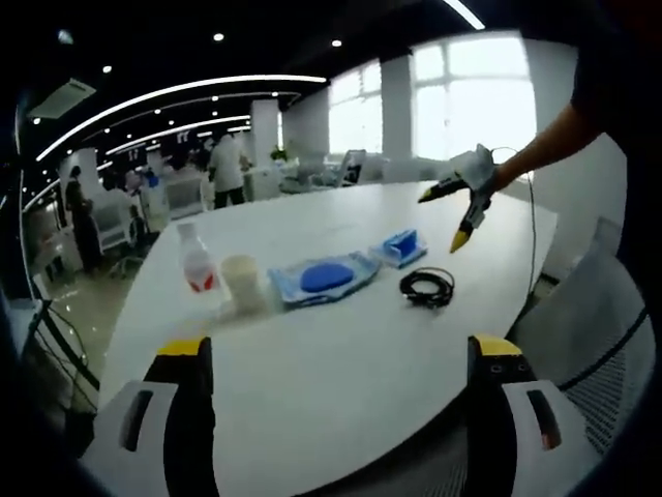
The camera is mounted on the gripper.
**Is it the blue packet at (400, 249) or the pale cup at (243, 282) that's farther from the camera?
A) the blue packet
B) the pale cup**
A) the blue packet

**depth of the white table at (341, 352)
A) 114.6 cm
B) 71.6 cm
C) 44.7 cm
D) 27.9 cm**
D) 27.9 cm

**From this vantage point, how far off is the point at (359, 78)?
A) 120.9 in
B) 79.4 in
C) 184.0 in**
A) 120.9 in

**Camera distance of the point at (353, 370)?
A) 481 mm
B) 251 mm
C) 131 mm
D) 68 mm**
B) 251 mm

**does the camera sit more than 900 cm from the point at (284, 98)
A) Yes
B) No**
B) No

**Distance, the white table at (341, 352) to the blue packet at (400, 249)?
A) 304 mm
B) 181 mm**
A) 304 mm

